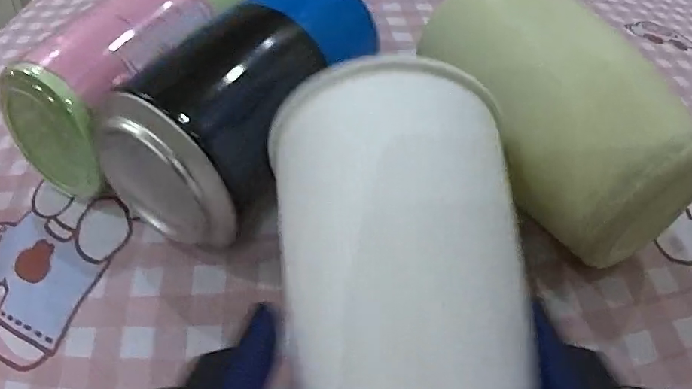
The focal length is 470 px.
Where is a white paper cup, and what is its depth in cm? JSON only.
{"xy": [399, 245], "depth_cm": 9.5}
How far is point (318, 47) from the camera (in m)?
0.152
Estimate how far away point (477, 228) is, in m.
0.100
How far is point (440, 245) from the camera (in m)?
0.095
